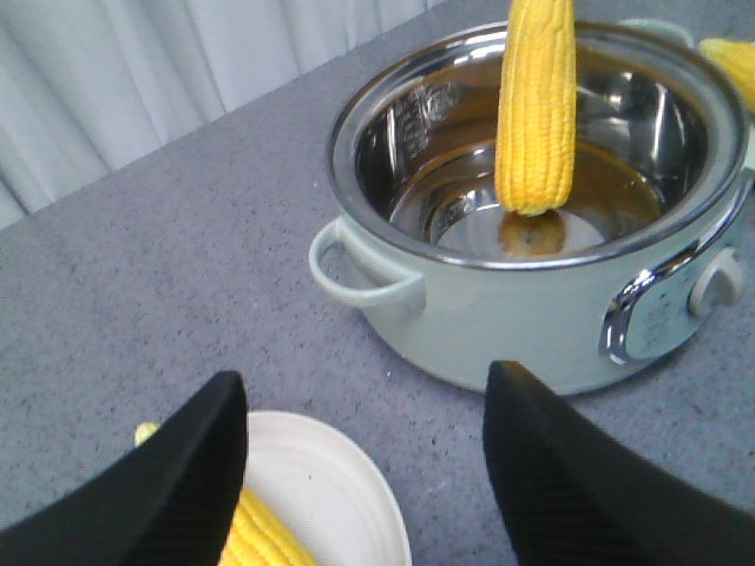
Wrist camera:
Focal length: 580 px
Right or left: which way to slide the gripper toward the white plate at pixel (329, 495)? left
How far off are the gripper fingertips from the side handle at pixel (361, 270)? ~22.5 centimeters
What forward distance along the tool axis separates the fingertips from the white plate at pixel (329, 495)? ~16.9 centimeters
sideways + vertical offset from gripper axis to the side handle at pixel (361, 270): right 0.2 centimeters; down 6.0 centimeters
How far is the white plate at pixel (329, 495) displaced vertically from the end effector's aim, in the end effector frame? down 18.5 centimeters
